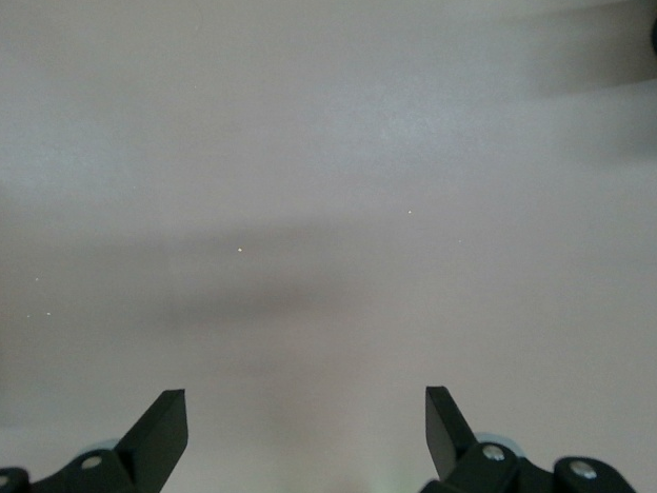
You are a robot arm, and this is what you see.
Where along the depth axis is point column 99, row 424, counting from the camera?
65.7 cm
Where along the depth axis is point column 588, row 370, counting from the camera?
59.6 cm
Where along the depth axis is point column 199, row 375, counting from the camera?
63.1 cm
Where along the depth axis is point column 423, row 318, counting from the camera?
59.4 cm
